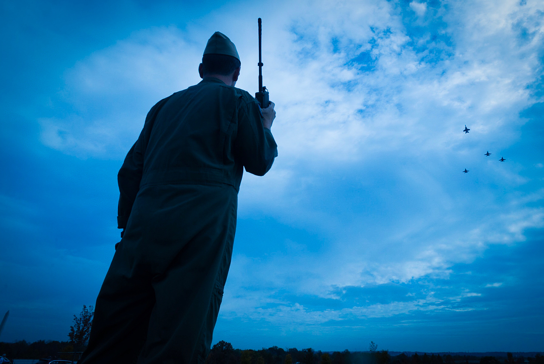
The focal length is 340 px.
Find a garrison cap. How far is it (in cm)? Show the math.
Location: (221, 46)
Edge pixels: (208, 41), (239, 56)
Span in the image = √((239 − 208)² + (56 − 41)²) = 34 px
Physical span ≈ 17.0 cm
Distance from the camera = focal length × physical span ÷ span in the image = 340 × 17.0 ÷ 34 = 170.0 cm
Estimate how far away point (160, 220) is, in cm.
116.9
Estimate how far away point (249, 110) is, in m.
1.452
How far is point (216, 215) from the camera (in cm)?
121.7
